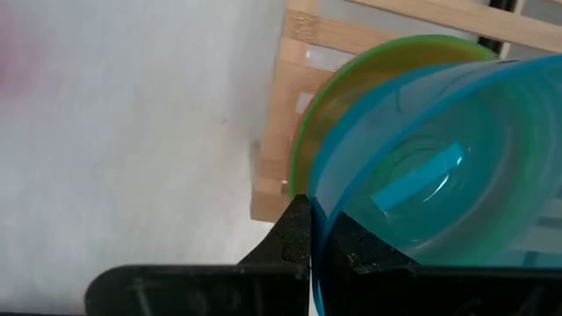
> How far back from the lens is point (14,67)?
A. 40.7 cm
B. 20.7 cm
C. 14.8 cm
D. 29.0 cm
D
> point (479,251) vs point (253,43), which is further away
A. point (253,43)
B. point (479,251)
A
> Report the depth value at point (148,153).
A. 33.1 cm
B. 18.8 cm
A
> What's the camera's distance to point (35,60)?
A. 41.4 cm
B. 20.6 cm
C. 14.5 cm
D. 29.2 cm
D
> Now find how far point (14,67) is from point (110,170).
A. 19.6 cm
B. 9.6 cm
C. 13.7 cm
C
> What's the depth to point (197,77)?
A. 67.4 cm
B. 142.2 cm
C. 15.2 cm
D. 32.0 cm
D
